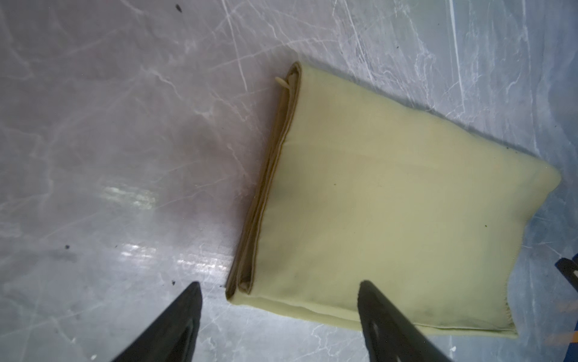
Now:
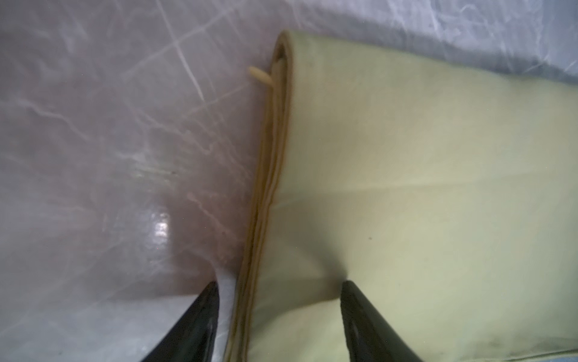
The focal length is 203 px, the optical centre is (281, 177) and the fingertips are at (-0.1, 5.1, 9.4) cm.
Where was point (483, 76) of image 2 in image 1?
[396, 105]
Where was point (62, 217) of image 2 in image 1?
[152, 142]
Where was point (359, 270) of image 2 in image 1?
[329, 209]
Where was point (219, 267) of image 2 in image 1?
[236, 200]
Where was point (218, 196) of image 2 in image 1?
[245, 149]
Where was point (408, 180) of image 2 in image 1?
[356, 149]
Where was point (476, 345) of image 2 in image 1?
[414, 312]
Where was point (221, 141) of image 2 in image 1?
[252, 115]
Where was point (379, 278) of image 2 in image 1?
[341, 221]
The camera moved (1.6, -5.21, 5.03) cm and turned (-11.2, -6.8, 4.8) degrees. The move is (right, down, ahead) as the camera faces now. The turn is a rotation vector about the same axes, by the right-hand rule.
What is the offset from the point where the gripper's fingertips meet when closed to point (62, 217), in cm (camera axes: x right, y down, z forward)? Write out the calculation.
Match in image 1: (152, 142)
Lens distortion: small
Without the rotation = (152, 142) rotated by (11.2, 6.8, -4.8) degrees = (175, 113)
Disparity in x = 175 - 62 = 113 px
Pixels from centre = 175 - 281 = -106 px
Depth = (focal length * move right - pixels from centre * move ahead) / disparity = (203 * 1.6 - (-106) * 5.03) / 113 = (324.8 - (-533.18)) / 113 = 857.98 / 113 = 7.6 cm
Right of the camera = (x - centre x) * depth / focal length = (62 - 281) * 7.6 / 203 = -8.2 cm
Down from the camera = (y - centre y) * depth / focal length = (217 - 177) * 7.6 / 203 = 1.5 cm
From the fingertips = (right, down, depth) - fingertips = (-8.2, 1.5, 7.6) - (-0.1, 5.1, 9.4) = (-8.1, -3.6, -1.8) cm
Between the fingers? no
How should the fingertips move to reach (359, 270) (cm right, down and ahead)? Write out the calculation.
Match in image 1: (329, 209)
Lens distortion: small
Without the rotation = (329, 209) rotated by (11.2, 6.8, -4.8) degrees = (356, 164)
Disparity in y = 164 - 270 = -106 px
Pixels from centre = 164 - 177 = -13 px
Depth = (focal length * move down - pixels from centre * move ahead) / disparity = (203 * (-5.21) - (-13) * 5.03) / (-106) = (-1057.63 - (-65.39)) / (-106) = -992.24 / (-106) = 9.4 cm
Right of the camera: about 3.6 cm
Down from the camera: about 4.0 cm
From the fingertips = (right, down, depth) - fingertips = (3.6, 4.0, 9.4) - (-0.1, 5.1, 9.4) = (3.7, -1.1, 0.0) cm
Between the fingers? maybe
